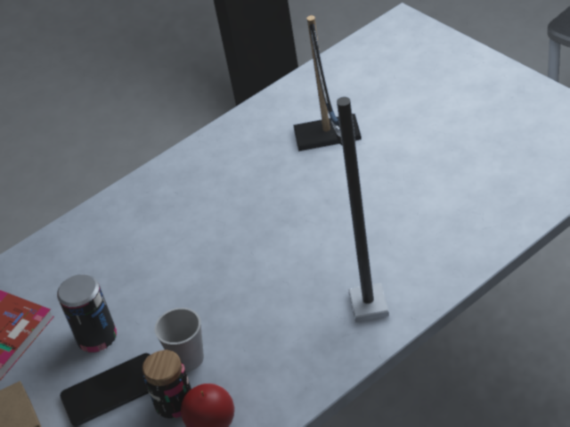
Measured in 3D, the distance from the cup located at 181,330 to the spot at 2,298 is 0.3 meters.
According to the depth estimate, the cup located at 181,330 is 1.7 meters from the camera.
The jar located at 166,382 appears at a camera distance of 1.5 meters.
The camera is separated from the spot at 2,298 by 1.8 meters.
